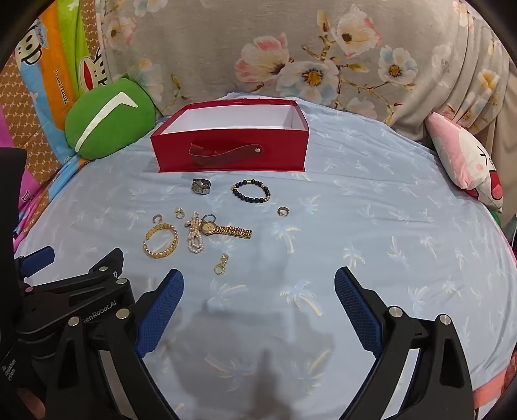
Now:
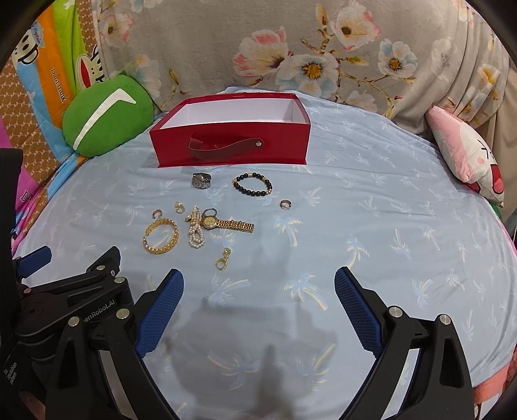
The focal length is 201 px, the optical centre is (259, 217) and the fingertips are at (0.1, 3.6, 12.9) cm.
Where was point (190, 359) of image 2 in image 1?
[189, 360]
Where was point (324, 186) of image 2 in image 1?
[323, 193]
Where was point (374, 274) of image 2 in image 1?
[371, 281]
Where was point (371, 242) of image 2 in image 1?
[368, 249]
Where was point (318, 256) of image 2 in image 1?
[315, 263]
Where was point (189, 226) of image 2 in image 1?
[189, 231]
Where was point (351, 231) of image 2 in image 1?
[349, 239]
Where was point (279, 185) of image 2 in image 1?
[278, 192]
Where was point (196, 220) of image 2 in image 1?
[195, 225]
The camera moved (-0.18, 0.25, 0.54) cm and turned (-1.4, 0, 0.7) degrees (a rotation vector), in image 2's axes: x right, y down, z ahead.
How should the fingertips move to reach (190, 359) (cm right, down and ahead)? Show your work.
In image 1: (189, 360)
Lens distortion: too large to triangulate
Estimated depth ≈ 15.8 cm
Right of the camera ≈ -7.0 cm
Down from the camera ≈ 14.5 cm
From the fingertips = (right, down, depth) - fingertips = (-7.0, 14.5, 15.8) - (0.1, 3.6, 12.9) = (-7.1, 10.9, 2.9) cm
Would the fingertips close on that exact spot? no
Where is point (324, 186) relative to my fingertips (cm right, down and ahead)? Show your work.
In image 1: (323, 193)
Lens distortion: small
Without the rotation = (323, 193) rotated by (1.4, 0, -0.7) degrees = (323, 187)
Shift in x = 323 - 324 = -1 px, too small to triangulate
Estimated depth ≈ 34.7 cm
Right of the camera ≈ 11.7 cm
Down from the camera ≈ -5.6 cm
From the fingertips = (right, down, depth) - fingertips = (11.7, -5.6, 34.7) - (0.1, 3.6, 12.9) = (11.6, -9.2, 21.8) cm
Would the fingertips close on that exact spot? no
